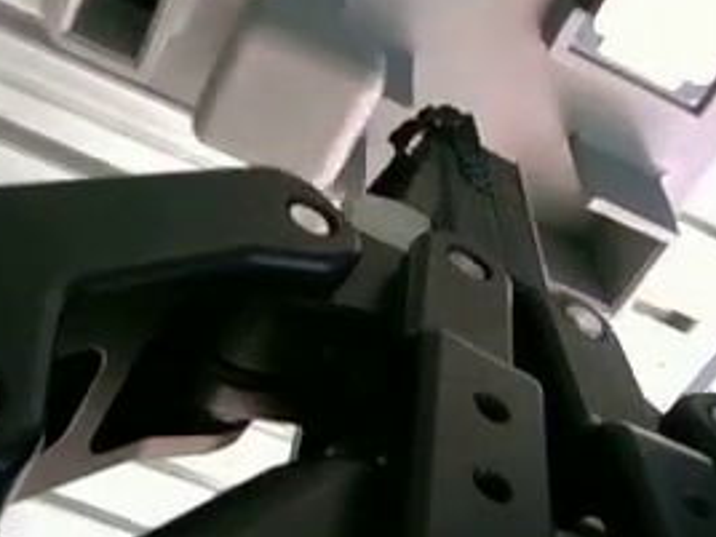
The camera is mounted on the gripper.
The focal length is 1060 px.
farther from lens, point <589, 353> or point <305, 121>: point <305, 121>
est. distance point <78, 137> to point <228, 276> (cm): 27.5
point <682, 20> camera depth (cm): 30.8
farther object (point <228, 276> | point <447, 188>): point <447, 188>
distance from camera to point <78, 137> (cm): 36.3
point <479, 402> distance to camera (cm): 9.7
